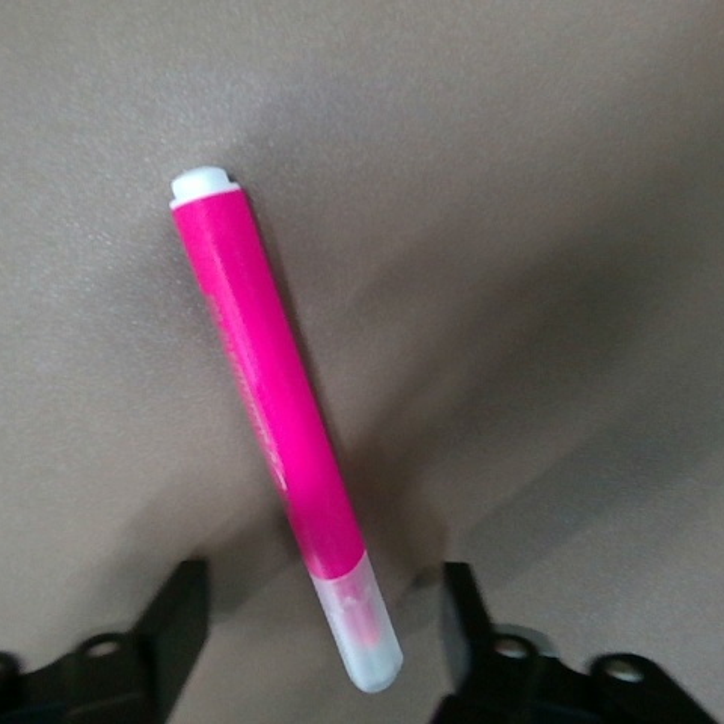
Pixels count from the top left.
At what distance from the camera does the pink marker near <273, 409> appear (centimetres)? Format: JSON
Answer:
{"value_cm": 13.1}
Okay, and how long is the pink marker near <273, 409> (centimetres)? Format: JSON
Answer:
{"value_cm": 13.8}
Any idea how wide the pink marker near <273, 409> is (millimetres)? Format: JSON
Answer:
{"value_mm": 15}
